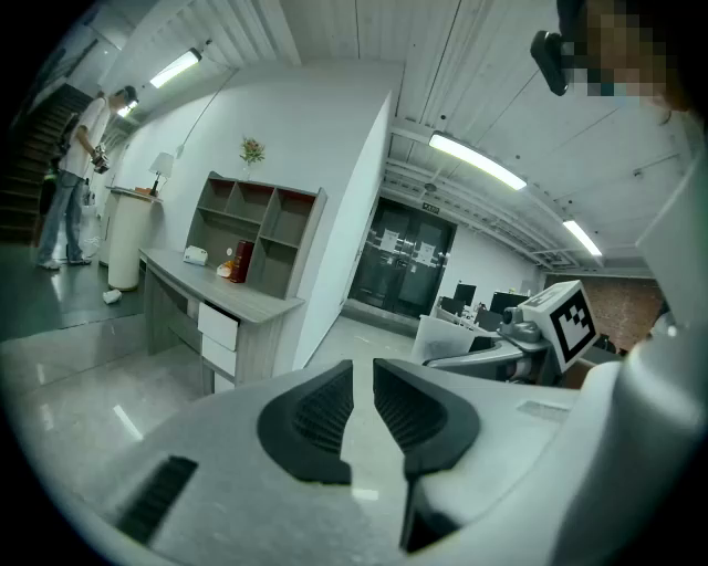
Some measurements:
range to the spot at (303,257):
86.3 cm
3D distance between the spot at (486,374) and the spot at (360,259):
348.8 cm
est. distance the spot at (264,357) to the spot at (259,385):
91.8 cm
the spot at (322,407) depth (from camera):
7.5 cm
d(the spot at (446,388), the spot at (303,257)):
88.3 cm
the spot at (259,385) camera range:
7.0 cm
